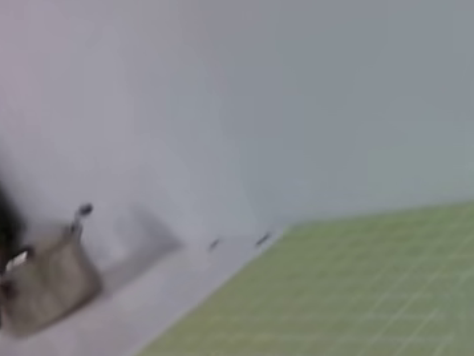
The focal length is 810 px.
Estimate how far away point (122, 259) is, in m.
1.659
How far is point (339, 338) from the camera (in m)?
0.852
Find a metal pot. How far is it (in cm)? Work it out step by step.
Location: (51, 278)
Opposite edges: (34, 245), (72, 309)
Size in the image = √((72 - 34)² + (309 - 245)²) = 74 px
Physical size ≈ 13.4 cm
Distance = focal length × physical size / size in the image = 810 × 13.4 / 74 = 146.7 cm
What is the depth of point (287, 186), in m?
1.279
